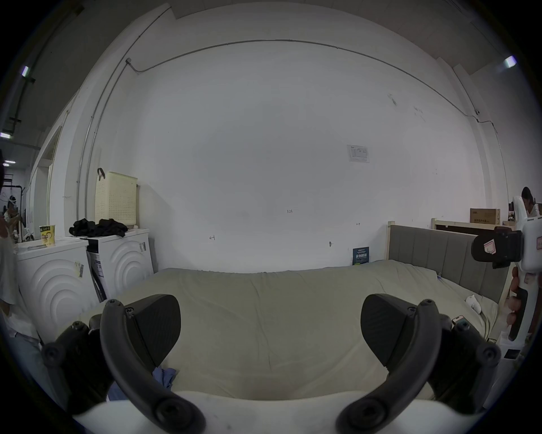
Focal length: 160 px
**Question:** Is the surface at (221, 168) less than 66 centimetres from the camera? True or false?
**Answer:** False.

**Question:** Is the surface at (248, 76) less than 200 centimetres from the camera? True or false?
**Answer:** True.

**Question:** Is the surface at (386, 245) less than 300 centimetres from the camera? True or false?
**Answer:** True.

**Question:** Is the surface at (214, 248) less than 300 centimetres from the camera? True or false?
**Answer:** True.

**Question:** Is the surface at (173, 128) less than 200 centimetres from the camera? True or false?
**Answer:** True.

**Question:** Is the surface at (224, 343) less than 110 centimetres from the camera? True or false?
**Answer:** True.

